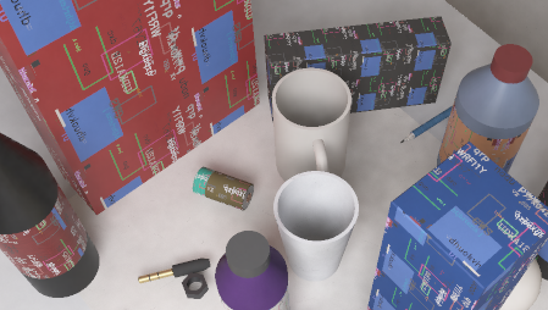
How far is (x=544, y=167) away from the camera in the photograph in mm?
632

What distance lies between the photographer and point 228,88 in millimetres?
632

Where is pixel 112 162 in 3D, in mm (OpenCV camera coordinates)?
(-138, 7, 585)

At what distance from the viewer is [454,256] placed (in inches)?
13.67

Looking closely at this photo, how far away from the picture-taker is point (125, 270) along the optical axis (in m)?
0.585

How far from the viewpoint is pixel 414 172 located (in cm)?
63.1

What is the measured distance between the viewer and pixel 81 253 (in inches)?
21.53

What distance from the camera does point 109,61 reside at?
508 mm

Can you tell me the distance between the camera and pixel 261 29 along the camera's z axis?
74.9cm

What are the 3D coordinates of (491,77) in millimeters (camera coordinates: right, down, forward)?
(174, -62, 524)

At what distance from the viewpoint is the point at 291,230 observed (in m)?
0.565

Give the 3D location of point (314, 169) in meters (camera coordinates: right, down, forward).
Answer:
(0.036, 0.013, 0.594)
